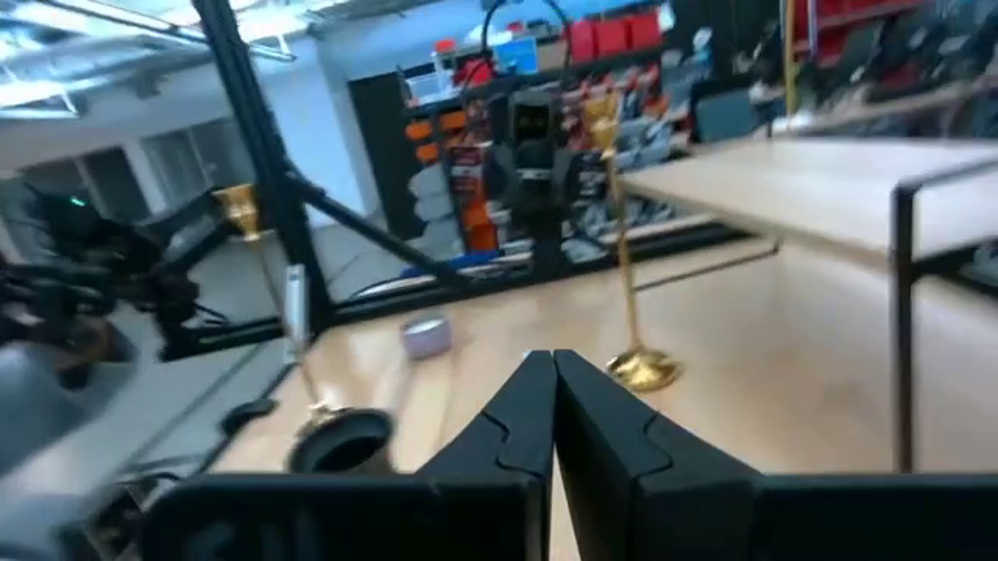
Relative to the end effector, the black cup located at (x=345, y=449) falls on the left.
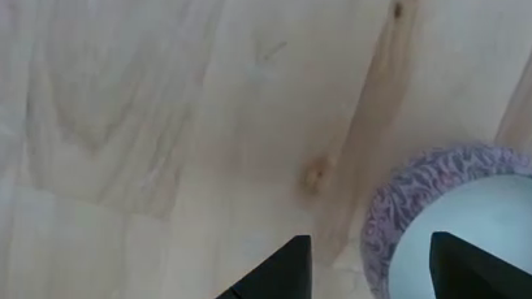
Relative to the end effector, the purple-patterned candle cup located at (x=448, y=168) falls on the right.
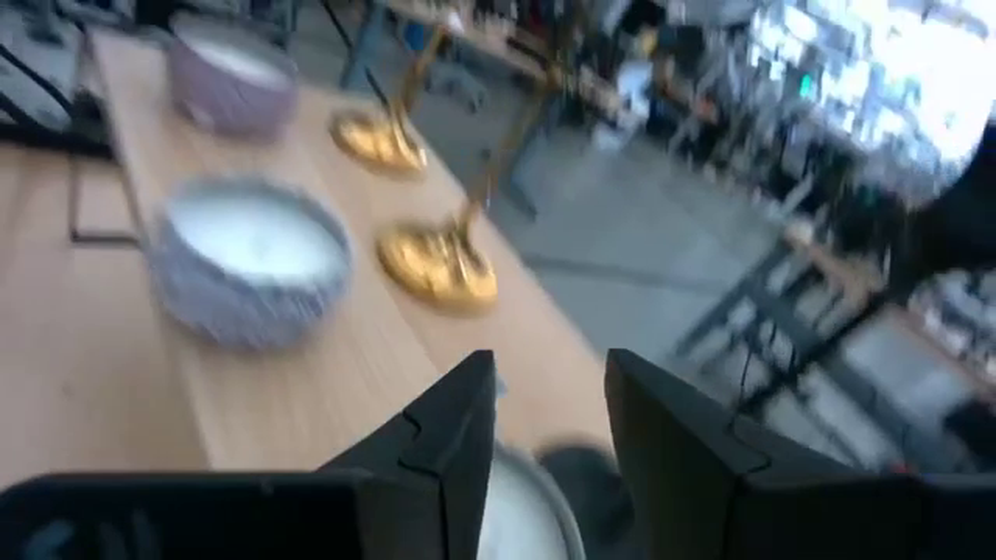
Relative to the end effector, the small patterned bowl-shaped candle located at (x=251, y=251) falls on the left.
